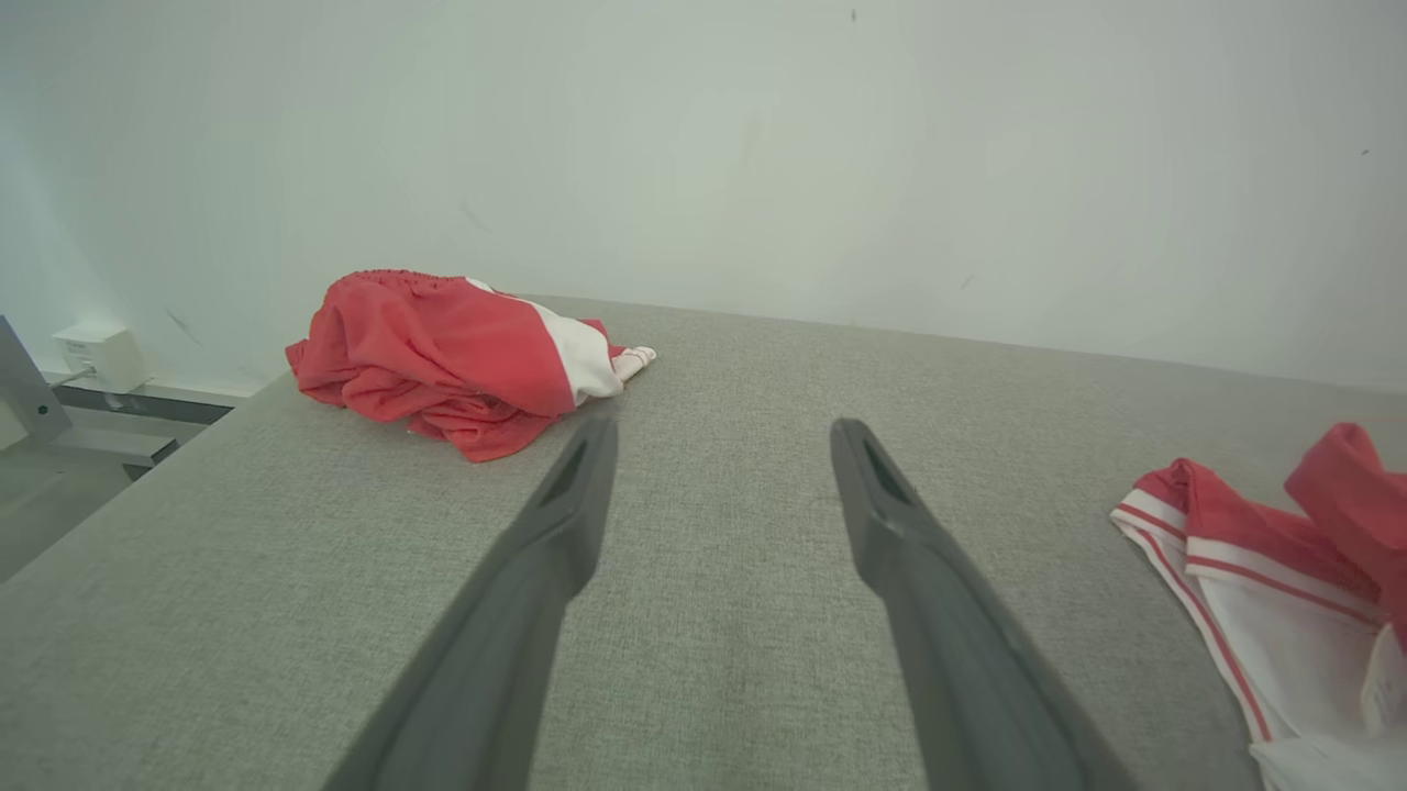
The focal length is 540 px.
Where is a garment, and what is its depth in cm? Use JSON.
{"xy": [432, 349], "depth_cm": 25.6}
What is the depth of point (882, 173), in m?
0.564
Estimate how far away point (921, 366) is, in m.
0.391
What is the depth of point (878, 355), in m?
0.405
